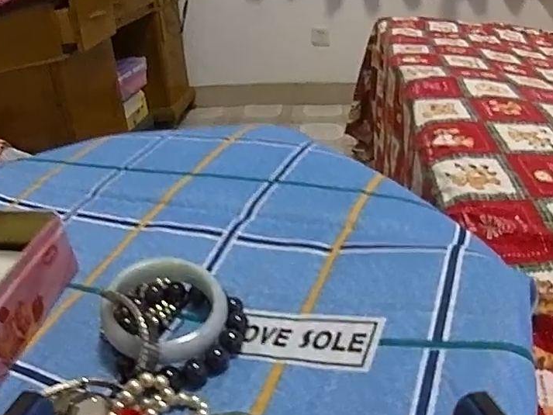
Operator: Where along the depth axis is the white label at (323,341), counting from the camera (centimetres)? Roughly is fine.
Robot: approximately 25 centimetres
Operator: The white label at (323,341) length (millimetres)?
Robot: approximately 75 millimetres
